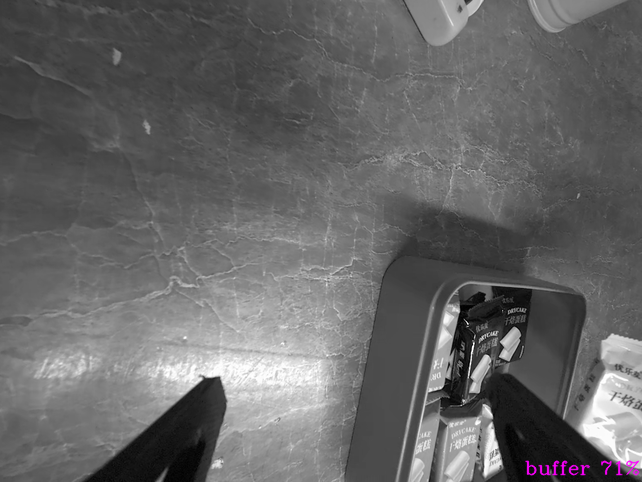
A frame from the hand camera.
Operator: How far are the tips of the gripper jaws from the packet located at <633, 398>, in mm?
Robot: 205 mm
